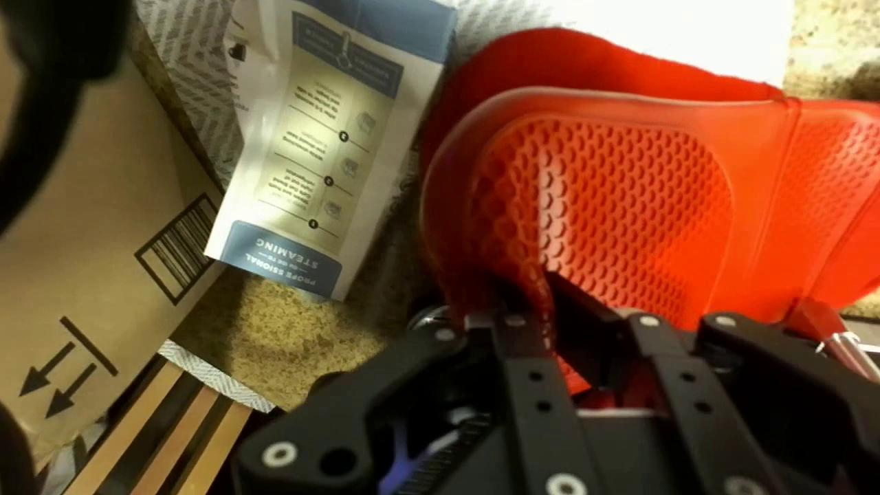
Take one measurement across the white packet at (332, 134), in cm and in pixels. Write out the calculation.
True size ~ 9.3 cm
Edge pixels: (234, 106), (405, 156)
Apparent size = sqrt((405 - 234)**2 + (156 - 106)**2) = 178 px
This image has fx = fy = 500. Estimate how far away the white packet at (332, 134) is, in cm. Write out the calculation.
Depth = focal length * true size / apparent size = 500 * 9.3 / 178 = 26.1 cm
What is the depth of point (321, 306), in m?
0.413
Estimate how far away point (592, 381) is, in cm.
12.8
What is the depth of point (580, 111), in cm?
16.2
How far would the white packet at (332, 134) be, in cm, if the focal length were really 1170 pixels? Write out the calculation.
Depth = focal length * true size / apparent size = 1170 * 9.3 / 178 = 61.1 cm
